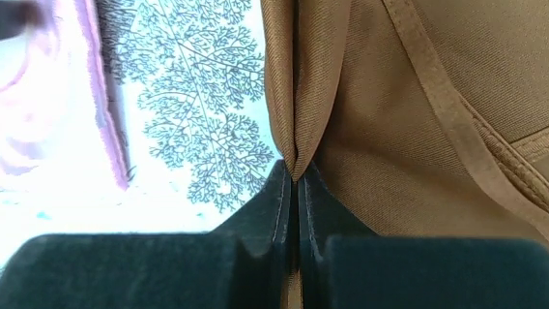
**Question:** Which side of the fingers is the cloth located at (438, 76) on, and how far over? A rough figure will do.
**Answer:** right by 47 mm

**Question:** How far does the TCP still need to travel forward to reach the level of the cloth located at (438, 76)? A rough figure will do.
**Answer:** around 11 mm

